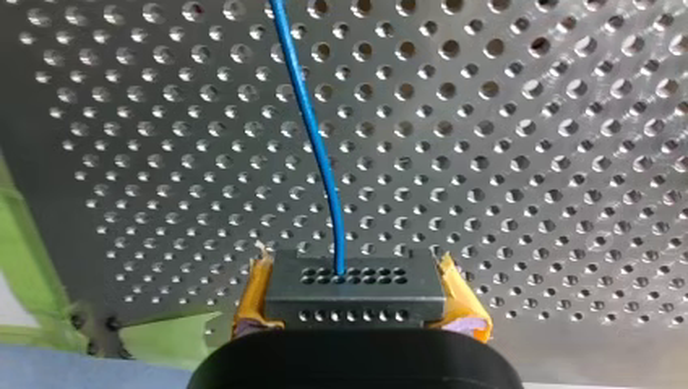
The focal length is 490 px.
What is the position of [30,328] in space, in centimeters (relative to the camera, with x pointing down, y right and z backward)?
(9.6, -25.2, -39.0)

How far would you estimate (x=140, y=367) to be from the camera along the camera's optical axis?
38.9 cm

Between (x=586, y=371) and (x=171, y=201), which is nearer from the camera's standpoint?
(x=171, y=201)

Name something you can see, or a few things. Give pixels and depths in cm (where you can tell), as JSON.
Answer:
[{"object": "blue cable", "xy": [313, 138]}, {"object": "dark grey connector", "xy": [357, 305], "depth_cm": 11.0}]

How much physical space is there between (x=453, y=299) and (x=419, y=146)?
156 mm

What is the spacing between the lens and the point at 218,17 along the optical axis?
0.764ft

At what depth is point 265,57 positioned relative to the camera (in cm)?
24.1

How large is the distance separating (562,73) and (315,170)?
0.133m

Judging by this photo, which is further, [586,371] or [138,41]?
[586,371]

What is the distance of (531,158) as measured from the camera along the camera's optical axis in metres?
0.255

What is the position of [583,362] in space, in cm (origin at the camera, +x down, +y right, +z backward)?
(10.5, 16.1, -33.4)

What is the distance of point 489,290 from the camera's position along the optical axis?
308 millimetres

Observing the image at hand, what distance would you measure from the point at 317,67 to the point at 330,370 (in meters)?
0.190

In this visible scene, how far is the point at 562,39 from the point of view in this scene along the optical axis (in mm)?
221

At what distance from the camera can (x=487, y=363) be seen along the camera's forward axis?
7.9cm

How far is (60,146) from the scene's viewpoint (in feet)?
0.929

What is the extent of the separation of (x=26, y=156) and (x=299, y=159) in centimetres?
16.3

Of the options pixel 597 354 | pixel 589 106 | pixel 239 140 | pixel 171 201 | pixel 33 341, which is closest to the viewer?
pixel 589 106
